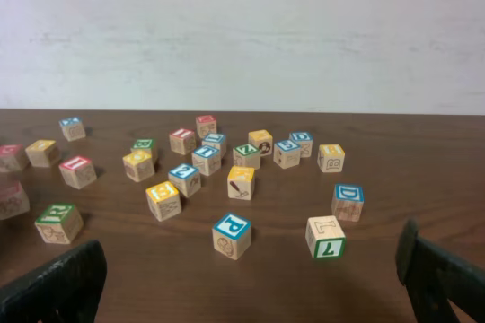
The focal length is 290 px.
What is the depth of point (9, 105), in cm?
63.1
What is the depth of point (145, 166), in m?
0.402
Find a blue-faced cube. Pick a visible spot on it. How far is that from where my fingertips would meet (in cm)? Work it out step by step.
Where the fingertips would meet: pixel (248, 267), depth: about 9.5 cm
Blue-faced cube: pixel (232, 229), depth: about 28.8 cm
Ahead = object depth - fingertip depth = 28.8 - 9.5 = 19.3 cm
Right of the fingertips: about -1.6 cm
Down from the fingertips: about 3.3 cm
Total distance = sqrt(ahead^2 + right^2 + down^2) = sqrt(19.3^2 + (-1.6)^2 + 3.3^2) = 19.6 cm
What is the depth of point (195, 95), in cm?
60.4
